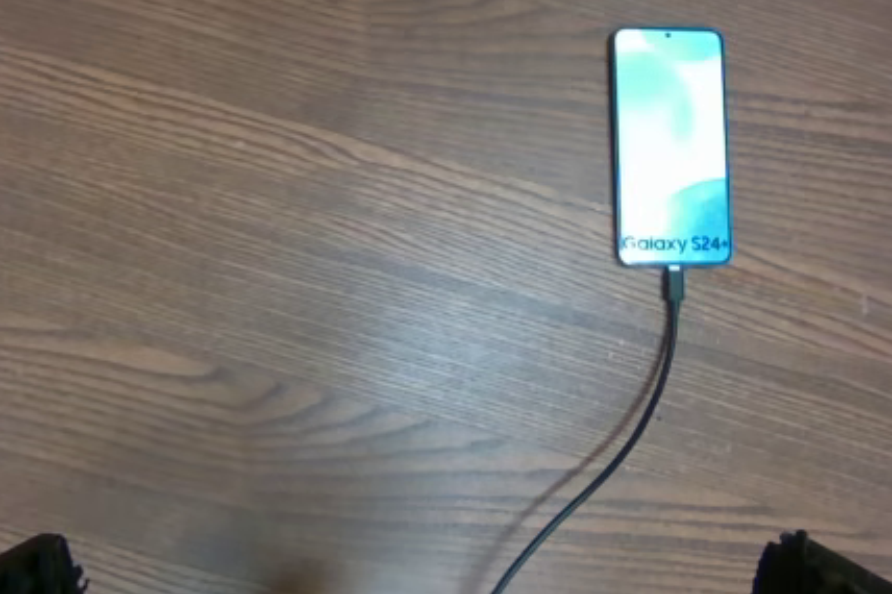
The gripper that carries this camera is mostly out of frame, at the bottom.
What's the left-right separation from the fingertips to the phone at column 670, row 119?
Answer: Right 17.0 cm.
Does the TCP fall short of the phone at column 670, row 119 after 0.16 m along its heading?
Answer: Yes.
